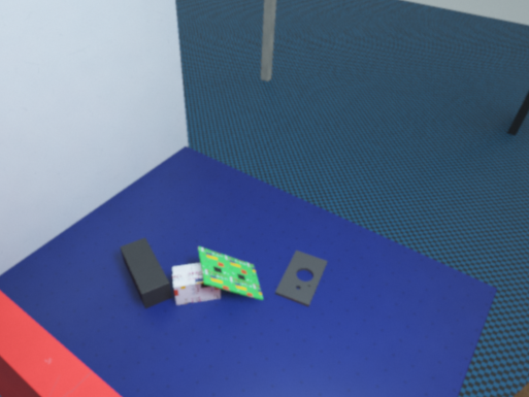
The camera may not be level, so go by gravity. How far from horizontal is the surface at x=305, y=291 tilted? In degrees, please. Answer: 1°
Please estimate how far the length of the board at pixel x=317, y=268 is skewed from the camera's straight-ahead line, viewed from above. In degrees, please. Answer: 20°
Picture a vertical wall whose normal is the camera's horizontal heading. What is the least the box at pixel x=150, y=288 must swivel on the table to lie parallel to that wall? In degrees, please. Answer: 59°
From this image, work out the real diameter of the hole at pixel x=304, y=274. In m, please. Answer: 0.037 m
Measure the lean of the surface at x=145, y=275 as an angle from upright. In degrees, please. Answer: 90°
